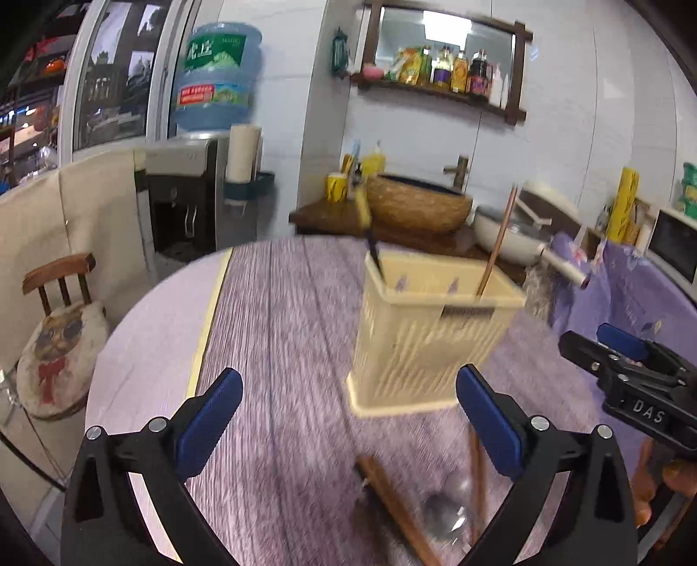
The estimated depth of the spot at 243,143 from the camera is 23.8 inches.
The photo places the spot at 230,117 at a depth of 25.3 inches.
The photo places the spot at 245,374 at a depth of 11.1 inches.
